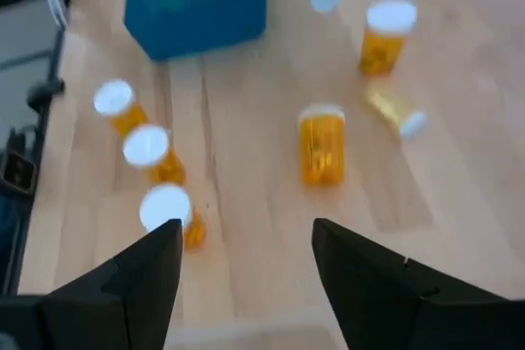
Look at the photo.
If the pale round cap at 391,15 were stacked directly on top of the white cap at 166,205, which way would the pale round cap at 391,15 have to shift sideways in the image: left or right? left
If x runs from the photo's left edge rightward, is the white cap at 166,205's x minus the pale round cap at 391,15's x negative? yes
